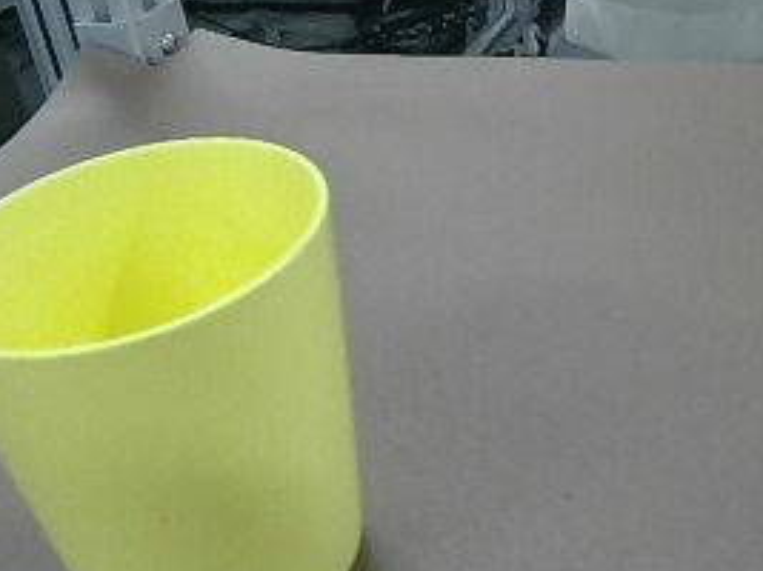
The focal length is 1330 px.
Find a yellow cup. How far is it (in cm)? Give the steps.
Pixel: (178, 523)
Opposite edges: (22, 486), (339, 304)
Span in the image = √((339 - 22)² + (486 - 304)²) = 366 px
True span ≈ 7.0 cm
Distance from the camera = focal length · true span / span in the image = 1330 · 7.0 / 366 = 25.4 cm
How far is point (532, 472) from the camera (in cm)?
31.0
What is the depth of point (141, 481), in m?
0.248
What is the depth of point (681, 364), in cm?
33.5
